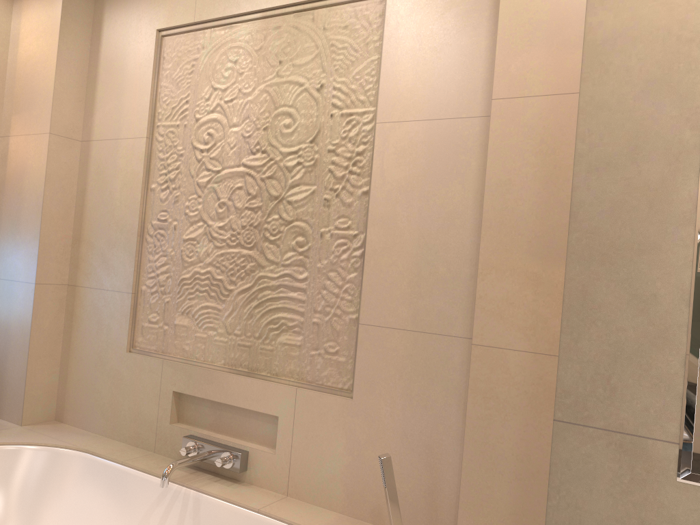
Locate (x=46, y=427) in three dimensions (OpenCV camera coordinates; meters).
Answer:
(-1.28, 0.70, 2.55)

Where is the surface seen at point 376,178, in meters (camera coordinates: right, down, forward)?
(0.08, -0.27, 1.92)

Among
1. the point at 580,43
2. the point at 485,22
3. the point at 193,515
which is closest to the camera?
the point at 580,43

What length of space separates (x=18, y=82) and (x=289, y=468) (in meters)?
2.08

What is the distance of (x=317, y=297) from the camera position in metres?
2.03

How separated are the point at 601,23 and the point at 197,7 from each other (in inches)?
78.9

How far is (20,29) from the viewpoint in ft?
8.95

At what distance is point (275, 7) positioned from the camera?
7.16 ft

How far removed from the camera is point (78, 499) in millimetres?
2235

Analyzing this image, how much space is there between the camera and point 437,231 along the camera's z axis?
1.80 metres

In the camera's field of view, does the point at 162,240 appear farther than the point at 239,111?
Yes

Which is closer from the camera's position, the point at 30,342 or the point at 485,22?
the point at 485,22

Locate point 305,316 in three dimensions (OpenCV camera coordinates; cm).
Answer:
(-15, 18, 205)

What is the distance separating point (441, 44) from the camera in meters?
1.83

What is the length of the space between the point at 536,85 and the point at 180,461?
5.22 feet

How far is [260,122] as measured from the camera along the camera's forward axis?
2209 mm

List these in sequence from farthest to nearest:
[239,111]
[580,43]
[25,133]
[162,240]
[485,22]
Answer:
[25,133] > [162,240] > [239,111] > [485,22] > [580,43]

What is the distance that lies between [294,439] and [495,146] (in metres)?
1.14

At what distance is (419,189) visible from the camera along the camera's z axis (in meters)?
1.84

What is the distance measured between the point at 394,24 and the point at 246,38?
25.2 inches

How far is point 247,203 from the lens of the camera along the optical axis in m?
2.22

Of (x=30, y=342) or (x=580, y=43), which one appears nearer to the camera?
(x=580, y=43)

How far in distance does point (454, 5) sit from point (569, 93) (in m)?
0.54
